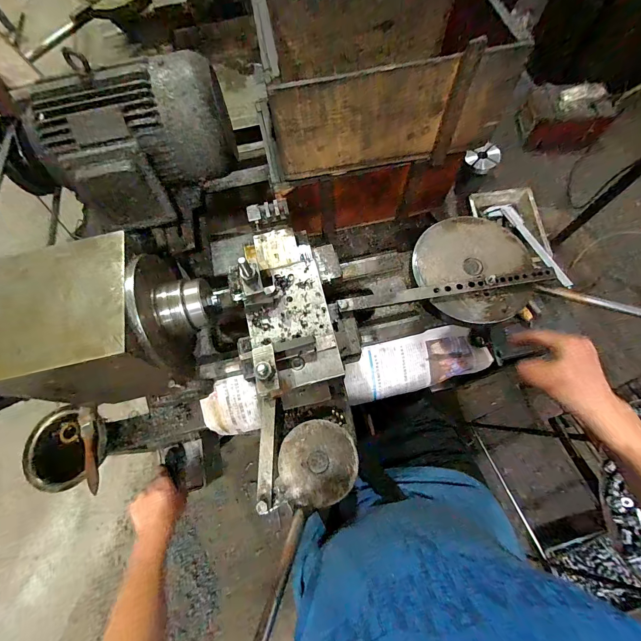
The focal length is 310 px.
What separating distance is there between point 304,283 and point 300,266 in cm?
2.8

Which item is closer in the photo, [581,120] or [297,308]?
[297,308]

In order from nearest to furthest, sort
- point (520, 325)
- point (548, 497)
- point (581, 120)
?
point (520, 325) → point (548, 497) → point (581, 120)

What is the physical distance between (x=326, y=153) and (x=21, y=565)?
5.773 ft

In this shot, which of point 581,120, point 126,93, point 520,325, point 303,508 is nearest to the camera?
point 303,508

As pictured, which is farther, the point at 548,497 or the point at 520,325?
the point at 548,497

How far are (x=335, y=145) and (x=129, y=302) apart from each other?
374mm

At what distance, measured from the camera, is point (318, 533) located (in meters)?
0.490

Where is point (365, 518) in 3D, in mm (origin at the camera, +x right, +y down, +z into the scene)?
(73, 322, 506)

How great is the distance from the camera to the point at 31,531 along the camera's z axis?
1177 millimetres

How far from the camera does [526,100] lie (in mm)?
1709

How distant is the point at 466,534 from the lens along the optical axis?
1.543ft

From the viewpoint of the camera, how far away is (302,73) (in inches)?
23.10

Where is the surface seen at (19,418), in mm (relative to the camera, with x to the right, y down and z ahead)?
(-1172, 385, 1210)

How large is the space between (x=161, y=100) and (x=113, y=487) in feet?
4.688

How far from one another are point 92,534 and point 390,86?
170.0 centimetres

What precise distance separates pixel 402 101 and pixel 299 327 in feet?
1.163

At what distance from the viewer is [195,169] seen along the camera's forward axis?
1.821ft

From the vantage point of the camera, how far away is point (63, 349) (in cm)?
32.5

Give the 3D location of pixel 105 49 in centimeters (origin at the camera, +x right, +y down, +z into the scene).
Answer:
(-73.6, -92.4, 107.8)

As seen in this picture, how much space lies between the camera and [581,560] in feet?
3.295

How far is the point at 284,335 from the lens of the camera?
42.3 centimetres

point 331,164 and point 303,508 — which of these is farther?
point 331,164
